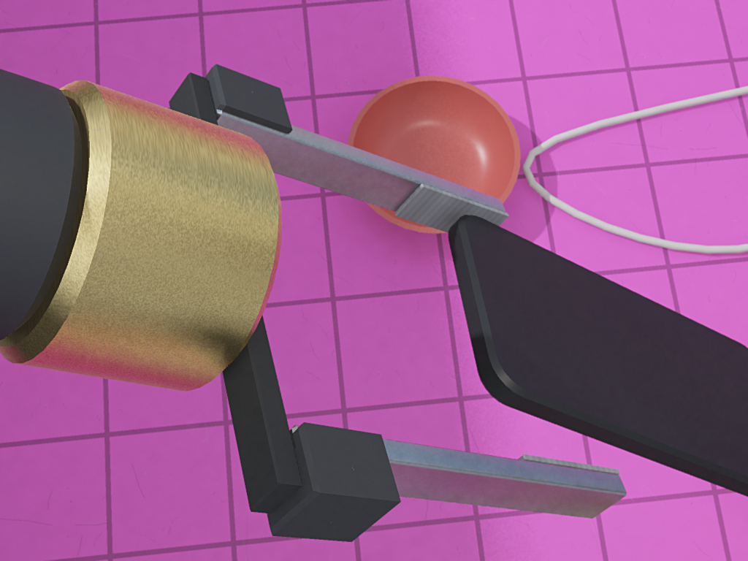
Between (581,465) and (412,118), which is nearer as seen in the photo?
(581,465)

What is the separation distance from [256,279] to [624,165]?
0.405 meters

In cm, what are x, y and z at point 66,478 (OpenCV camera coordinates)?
(-15.1, 9.7, 52.9)

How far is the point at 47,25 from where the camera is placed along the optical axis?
2.004ft

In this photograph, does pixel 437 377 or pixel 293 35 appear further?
pixel 293 35

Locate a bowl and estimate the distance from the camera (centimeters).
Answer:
[440,136], 58.7 centimeters

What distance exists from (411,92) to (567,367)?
303 mm

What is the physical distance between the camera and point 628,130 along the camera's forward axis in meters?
0.594

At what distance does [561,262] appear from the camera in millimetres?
344

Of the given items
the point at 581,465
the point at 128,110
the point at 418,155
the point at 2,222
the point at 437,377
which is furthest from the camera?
the point at 418,155

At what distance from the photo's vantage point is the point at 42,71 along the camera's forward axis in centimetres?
60.1

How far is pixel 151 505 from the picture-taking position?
52.5cm

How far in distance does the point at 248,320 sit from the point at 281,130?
0.080 m

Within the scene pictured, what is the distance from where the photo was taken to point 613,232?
571mm

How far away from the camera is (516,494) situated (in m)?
0.261

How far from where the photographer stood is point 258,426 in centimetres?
21.9

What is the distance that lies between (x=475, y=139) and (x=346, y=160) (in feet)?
0.964

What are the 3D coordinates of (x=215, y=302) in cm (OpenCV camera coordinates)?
(-3.2, 0.4, 21.6)
